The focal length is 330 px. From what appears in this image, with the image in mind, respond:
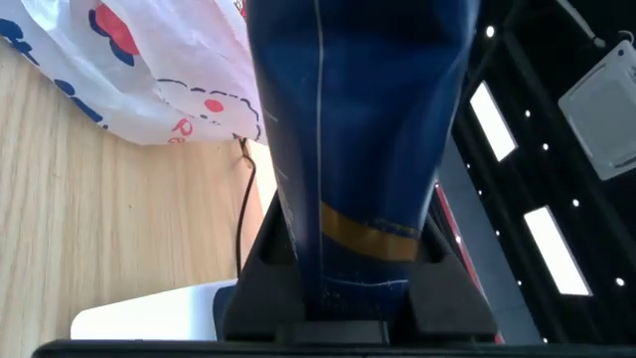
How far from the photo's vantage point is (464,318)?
0.067 meters

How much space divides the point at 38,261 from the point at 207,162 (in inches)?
8.72

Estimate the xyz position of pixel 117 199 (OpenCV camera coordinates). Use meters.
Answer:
(-0.115, 0.011, 0.190)

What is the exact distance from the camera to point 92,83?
0.519ft

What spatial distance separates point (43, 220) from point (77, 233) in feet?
0.057

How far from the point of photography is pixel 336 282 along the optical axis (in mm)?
67

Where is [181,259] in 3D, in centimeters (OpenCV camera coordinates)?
(-9.9, 5.8, 24.1)

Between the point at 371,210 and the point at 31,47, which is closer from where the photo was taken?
the point at 371,210

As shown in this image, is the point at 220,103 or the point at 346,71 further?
the point at 220,103

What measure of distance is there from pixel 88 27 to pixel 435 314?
0.178 meters

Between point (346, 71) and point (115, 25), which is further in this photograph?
point (115, 25)

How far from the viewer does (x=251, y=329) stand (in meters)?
0.065

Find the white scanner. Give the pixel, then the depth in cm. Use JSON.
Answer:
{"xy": [148, 310], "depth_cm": 13.4}

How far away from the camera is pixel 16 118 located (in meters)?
0.141

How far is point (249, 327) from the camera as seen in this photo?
6.6 centimetres

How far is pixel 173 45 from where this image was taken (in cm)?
16.2

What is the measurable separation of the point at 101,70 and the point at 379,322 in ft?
0.555

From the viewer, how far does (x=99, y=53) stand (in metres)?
0.153
